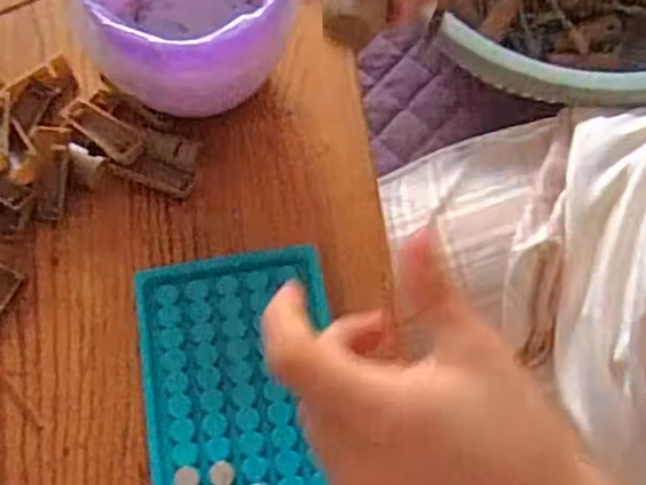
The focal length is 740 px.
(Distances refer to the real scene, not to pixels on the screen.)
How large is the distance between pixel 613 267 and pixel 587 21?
23.1cm

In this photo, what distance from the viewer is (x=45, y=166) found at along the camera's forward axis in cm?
39.7

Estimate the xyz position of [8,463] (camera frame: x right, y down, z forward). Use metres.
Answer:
(-0.155, 0.108, 0.351)

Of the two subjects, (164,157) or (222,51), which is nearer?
(222,51)

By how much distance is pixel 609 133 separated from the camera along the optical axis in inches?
16.71

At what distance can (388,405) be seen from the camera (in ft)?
0.768

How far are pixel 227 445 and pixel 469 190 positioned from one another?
201mm

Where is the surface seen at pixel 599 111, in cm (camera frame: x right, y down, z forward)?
(15.8, -7.5, 44.2)

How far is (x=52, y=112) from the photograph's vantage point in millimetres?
416

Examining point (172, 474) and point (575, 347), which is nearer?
point (172, 474)

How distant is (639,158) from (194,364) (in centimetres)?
25.6

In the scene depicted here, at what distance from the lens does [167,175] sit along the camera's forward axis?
0.411 metres

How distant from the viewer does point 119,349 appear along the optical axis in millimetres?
379

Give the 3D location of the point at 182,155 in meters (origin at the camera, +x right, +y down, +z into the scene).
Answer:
(-0.081, -0.049, 0.416)

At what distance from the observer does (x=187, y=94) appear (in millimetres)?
387

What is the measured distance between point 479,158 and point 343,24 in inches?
7.14

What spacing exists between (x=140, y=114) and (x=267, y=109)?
0.243ft

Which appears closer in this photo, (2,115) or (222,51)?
(222,51)

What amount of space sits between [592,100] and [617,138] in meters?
0.032

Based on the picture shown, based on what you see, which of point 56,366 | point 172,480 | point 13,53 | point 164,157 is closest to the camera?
point 172,480

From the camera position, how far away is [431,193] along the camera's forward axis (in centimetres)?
44.2

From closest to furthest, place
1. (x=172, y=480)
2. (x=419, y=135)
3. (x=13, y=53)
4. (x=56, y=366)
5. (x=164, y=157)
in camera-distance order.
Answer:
(x=172, y=480) < (x=56, y=366) < (x=164, y=157) < (x=13, y=53) < (x=419, y=135)

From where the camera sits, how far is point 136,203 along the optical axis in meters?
0.403
